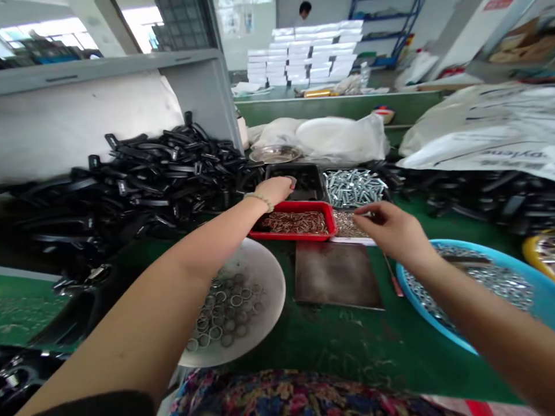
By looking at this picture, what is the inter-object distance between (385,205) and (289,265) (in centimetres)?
25.2

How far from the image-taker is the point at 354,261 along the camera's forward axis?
39.2 centimetres

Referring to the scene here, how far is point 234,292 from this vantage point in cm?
34.7

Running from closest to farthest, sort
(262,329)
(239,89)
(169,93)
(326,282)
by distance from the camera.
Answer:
(262,329)
(326,282)
(169,93)
(239,89)

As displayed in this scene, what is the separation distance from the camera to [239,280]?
36.9 centimetres

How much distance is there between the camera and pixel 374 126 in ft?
1.733

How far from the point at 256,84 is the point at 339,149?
1.658m

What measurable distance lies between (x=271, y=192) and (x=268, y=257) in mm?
187

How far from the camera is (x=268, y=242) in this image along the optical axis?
1.489 ft

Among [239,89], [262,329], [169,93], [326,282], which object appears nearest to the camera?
[262,329]

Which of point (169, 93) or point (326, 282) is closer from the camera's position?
point (326, 282)

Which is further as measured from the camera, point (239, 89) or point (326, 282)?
point (239, 89)

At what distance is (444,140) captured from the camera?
47.6 cm

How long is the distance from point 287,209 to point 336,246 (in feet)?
0.530

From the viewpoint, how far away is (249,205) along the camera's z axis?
0.315 meters

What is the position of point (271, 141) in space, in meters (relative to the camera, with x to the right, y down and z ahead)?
(-0.027, -0.348, 0.688)

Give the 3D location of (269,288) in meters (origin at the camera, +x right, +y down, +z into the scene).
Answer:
(-0.018, 0.206, 0.349)

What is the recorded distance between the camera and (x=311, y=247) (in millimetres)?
417

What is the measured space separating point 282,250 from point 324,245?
0.099 metres

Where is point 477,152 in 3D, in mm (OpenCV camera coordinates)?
(444, -165, 440)

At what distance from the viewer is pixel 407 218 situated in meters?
0.257

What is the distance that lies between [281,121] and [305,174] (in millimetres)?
349
